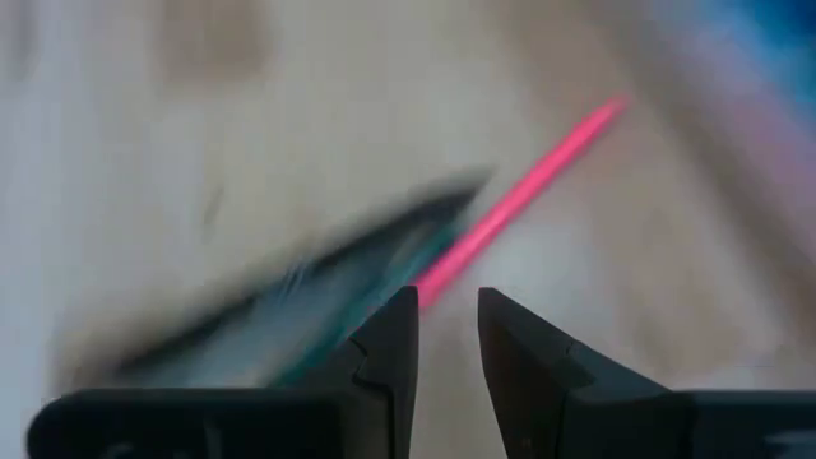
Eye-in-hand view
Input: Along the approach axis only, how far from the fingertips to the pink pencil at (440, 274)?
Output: 1.0 inches
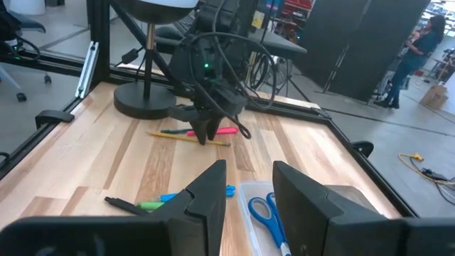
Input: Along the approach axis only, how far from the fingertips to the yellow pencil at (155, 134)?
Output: 14.7 inches
